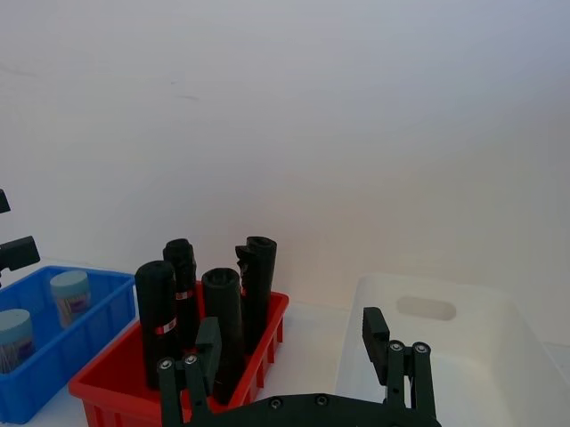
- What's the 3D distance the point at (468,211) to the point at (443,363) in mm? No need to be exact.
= 221
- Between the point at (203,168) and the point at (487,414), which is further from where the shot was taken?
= point at (203,168)
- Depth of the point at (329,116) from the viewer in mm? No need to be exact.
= 528
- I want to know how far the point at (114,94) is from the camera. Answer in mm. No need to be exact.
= 622
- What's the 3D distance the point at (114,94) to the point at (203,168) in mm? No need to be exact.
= 209
